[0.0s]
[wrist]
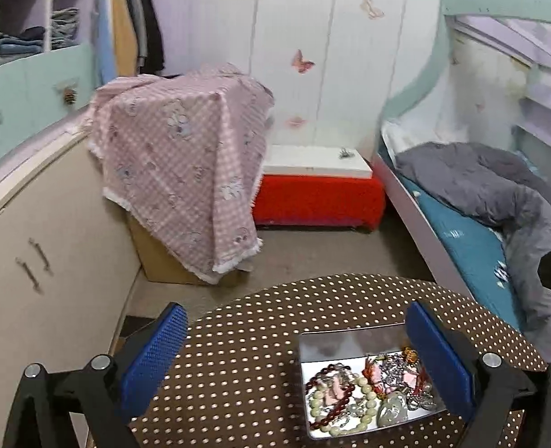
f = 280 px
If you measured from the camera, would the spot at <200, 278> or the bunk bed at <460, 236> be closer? the bunk bed at <460, 236>
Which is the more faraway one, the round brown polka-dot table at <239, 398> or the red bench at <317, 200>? the red bench
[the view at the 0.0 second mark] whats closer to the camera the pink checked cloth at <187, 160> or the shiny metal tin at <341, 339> the shiny metal tin
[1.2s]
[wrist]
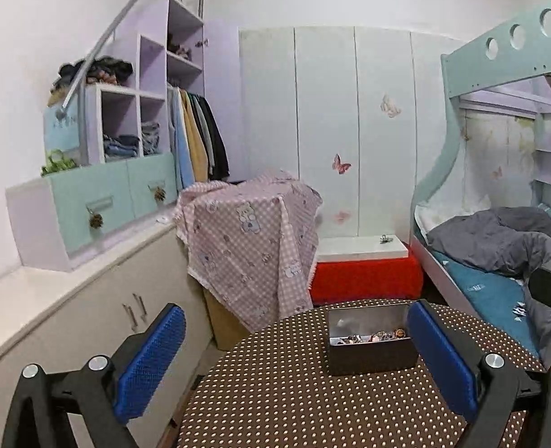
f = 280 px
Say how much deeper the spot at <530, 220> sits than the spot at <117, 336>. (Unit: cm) 44.3 centimetres
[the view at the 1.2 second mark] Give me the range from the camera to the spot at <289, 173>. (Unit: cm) 180.4 centimetres
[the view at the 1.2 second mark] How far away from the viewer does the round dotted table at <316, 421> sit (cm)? 29.5 centimetres
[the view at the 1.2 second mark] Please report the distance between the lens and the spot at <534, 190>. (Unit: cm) 149.9 centimetres
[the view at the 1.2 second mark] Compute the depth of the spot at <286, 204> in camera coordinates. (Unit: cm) 116.8 centimetres
